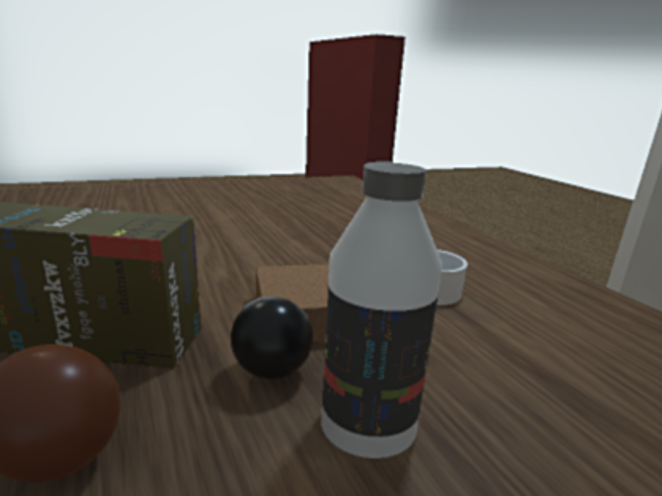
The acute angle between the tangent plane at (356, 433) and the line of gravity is 1°.
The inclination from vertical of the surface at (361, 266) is 28°.
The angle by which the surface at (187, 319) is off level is 90°.
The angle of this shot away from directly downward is 71°.
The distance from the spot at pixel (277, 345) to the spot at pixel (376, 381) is 79 millimeters.
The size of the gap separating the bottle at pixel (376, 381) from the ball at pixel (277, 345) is 25 millimeters.
